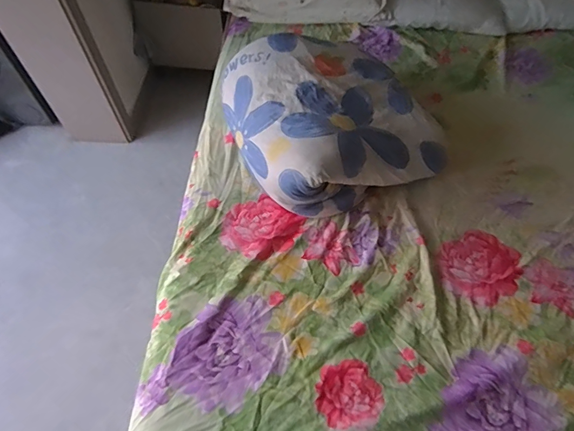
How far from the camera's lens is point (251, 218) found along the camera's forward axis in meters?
1.12

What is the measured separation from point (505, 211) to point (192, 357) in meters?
0.89

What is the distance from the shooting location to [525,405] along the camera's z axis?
2.873ft

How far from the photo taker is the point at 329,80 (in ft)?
3.57

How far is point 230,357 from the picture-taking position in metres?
0.94

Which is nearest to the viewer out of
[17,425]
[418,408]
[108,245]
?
[418,408]

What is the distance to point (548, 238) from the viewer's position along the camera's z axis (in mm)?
1077

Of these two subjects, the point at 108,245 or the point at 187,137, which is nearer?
the point at 108,245

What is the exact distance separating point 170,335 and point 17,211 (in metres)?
1.18

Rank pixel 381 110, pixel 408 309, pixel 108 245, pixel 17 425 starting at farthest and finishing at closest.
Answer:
pixel 108 245, pixel 17 425, pixel 381 110, pixel 408 309

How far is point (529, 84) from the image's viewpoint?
140.6 cm

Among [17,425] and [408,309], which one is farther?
[17,425]

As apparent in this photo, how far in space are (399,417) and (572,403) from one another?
0.38 metres

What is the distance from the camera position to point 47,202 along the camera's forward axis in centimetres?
174.3

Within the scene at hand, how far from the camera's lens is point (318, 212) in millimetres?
1072

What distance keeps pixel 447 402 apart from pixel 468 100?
0.96 meters

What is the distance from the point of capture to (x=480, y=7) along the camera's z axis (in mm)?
1513

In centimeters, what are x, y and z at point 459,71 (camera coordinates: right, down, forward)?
(62.2, -51.9, 143.9)

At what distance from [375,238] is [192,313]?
0.49m

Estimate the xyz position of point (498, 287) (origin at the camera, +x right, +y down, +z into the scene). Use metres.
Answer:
(0.526, 0.179, 1.015)

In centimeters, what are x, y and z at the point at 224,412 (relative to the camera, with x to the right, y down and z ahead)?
(-12.7, 40.4, 87.8)

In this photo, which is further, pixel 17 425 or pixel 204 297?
pixel 17 425

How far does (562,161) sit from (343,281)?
0.80 metres
